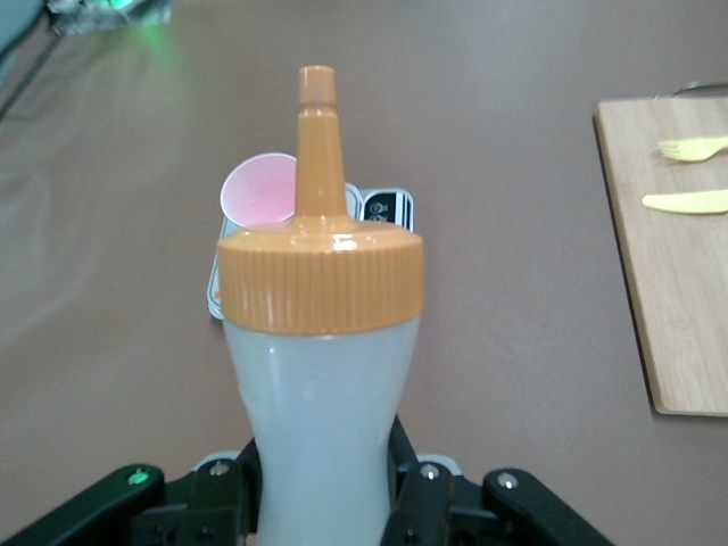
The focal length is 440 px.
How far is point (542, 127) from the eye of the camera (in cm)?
50.0

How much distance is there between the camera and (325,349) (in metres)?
0.098

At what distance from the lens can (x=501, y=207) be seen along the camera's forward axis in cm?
46.5

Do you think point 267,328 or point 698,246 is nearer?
point 267,328

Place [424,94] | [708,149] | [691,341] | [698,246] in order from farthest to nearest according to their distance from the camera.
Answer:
[424,94], [708,149], [698,246], [691,341]

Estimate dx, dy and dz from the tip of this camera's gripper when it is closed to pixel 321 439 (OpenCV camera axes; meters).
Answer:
(0.000, -0.019, -0.055)

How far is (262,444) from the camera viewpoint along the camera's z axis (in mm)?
118

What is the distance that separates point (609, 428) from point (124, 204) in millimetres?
577

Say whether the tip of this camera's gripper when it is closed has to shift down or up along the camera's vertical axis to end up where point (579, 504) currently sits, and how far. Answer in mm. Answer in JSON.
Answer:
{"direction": "down", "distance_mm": 120}

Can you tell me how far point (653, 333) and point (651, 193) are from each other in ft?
0.470

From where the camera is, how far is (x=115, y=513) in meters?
0.099

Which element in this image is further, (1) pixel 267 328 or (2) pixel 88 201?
(2) pixel 88 201

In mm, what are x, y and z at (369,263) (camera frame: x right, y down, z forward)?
(0, -3, 96)

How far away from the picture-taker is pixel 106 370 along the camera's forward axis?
0.452 meters

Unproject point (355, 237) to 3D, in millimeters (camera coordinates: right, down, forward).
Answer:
(-3, -9, 100)

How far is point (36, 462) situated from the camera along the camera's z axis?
421 millimetres

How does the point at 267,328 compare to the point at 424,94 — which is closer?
the point at 267,328

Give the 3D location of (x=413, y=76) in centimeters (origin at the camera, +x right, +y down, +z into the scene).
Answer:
(6.0, -25.6, 56.5)

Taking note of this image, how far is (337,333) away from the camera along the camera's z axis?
9.7 cm

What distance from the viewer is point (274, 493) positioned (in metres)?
0.117

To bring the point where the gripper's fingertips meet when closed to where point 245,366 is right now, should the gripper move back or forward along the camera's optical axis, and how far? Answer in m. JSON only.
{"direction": "back", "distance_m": 0.057}

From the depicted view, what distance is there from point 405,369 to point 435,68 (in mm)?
535

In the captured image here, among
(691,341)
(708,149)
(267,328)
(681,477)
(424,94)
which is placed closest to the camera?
(267,328)

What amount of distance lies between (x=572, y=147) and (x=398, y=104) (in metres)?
0.212

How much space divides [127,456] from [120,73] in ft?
1.831

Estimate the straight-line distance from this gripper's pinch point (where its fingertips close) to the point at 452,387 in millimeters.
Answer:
249

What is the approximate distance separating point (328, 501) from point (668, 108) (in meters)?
0.535
